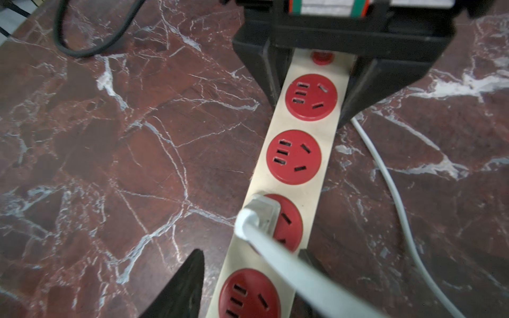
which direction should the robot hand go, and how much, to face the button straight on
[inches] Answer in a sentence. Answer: To line the gripper up with the button, it should move 2.1 in right and 3.6 in up.
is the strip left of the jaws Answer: no
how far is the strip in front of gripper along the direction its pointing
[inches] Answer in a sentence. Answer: Along the gripper's pointing direction, the strip lies ahead of the fingertips by 2.4 in.
